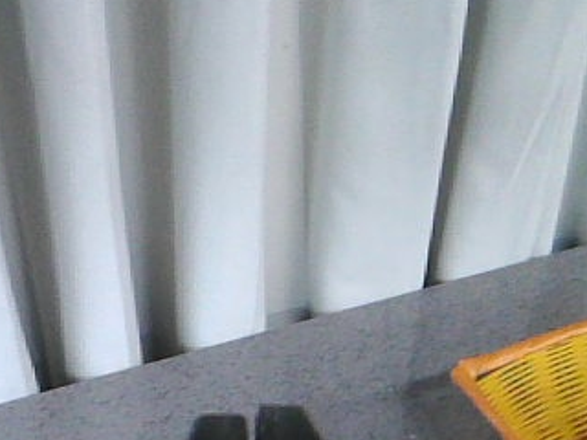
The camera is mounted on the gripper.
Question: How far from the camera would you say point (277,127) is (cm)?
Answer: 73

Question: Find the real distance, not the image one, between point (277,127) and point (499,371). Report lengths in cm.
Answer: 27

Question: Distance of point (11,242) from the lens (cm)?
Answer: 70

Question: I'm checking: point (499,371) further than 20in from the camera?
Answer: Yes

